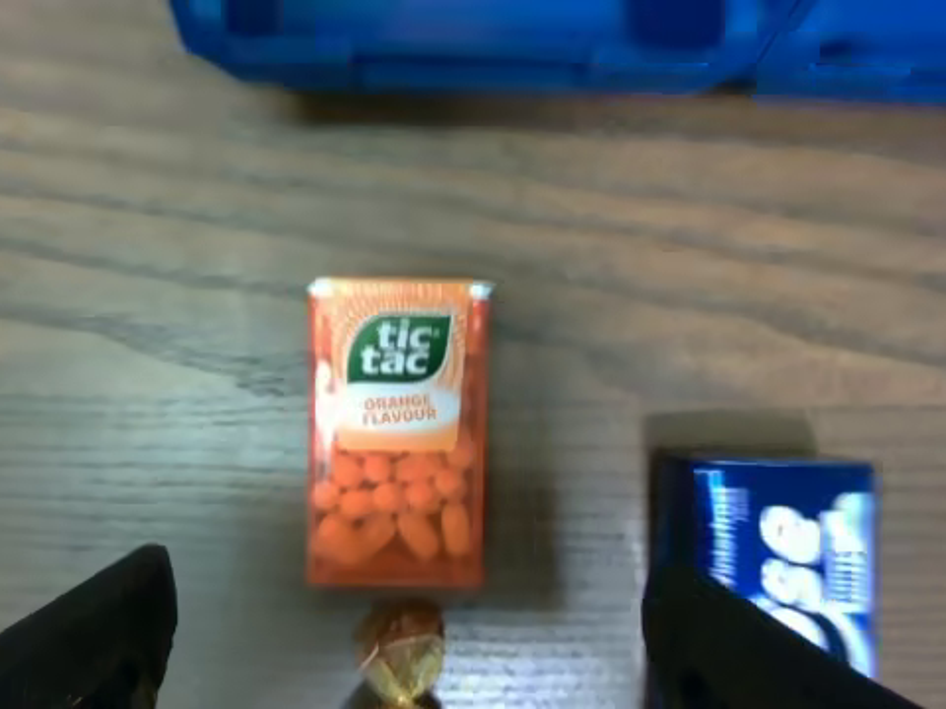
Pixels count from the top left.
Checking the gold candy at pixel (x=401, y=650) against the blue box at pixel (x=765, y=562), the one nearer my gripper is the gold candy.
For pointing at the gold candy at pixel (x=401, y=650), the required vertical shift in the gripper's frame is down.
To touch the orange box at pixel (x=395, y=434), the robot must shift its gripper 0.3 cm to the left, 0.2 cm up and 4.0 cm forward.
